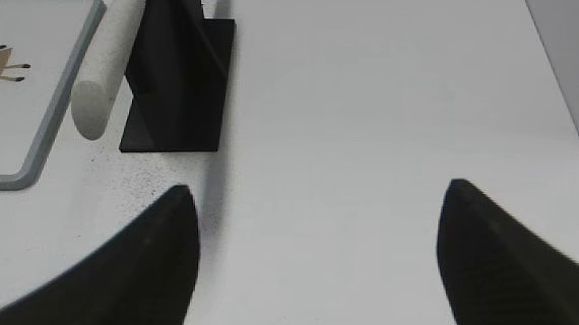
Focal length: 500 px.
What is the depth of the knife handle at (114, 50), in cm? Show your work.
Physical span ~ 2.3 cm
Edges: (90, 43), (130, 56)
Span in the image = sqrt((130 - 90)**2 + (56 - 43)**2) = 42 px
Distance from the camera = focal length * physical span / span in the image = 500 * 2.3 / 42 = 27.4 cm
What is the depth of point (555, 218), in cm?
37.9
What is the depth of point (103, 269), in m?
0.082
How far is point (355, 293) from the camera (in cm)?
34.1
